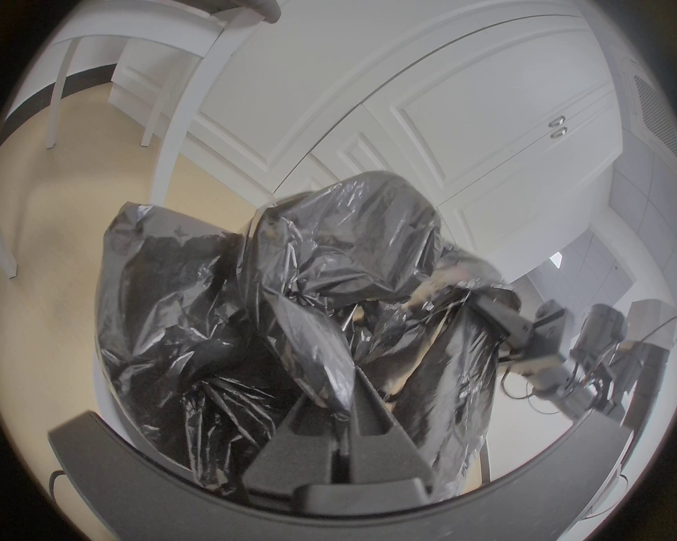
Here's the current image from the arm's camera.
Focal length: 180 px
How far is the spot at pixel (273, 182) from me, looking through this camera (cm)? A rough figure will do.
50 cm or so.

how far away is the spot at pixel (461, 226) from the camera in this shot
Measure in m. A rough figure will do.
Somewhere near 0.61 m.

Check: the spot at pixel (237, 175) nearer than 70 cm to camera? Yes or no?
Yes.

